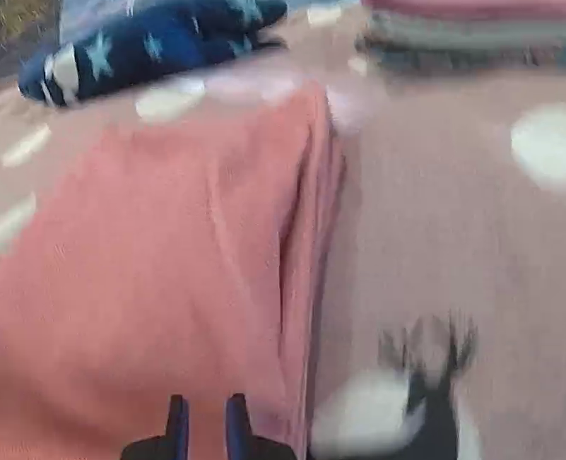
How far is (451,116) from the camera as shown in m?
0.24

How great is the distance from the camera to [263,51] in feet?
1.49

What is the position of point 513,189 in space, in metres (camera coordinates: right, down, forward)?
(0.112, -0.023, 0.188)

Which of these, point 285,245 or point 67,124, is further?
point 67,124

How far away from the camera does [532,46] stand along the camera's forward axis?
0.836 feet

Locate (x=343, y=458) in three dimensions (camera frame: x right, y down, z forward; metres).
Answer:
(0.023, 0.074, 0.129)

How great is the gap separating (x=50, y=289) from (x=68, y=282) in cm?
1.0

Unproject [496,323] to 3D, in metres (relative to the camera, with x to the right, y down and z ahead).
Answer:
(0.082, 0.031, 0.147)

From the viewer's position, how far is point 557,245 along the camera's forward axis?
159 millimetres

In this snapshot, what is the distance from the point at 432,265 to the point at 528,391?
2.64 inches

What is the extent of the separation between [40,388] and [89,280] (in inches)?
2.24

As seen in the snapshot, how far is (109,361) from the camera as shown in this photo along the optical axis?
0.15 m

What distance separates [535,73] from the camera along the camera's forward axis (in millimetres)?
257

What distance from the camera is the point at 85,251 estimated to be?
20.3 centimetres

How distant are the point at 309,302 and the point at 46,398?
114 millimetres

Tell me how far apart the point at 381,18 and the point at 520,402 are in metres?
0.25

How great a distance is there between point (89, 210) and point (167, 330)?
0.362 feet

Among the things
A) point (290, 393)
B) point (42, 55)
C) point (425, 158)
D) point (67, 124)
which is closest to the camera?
point (290, 393)

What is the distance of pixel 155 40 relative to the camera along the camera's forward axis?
394 millimetres

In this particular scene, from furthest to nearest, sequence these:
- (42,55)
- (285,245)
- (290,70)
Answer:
(42,55) > (290,70) > (285,245)

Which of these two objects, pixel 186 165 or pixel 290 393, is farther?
pixel 186 165

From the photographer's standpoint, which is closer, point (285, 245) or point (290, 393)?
point (290, 393)

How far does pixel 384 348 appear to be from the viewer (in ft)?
0.51
